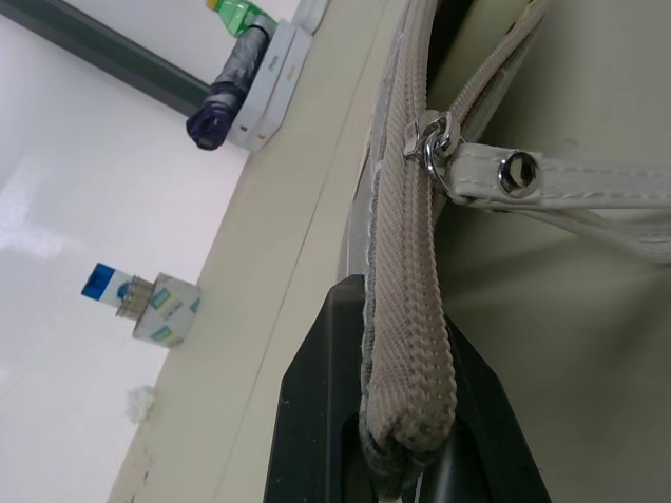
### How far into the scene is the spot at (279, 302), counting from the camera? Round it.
31 cm

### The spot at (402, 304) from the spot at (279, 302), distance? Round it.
25 cm

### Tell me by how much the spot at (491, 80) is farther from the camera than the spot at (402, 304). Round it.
3 cm

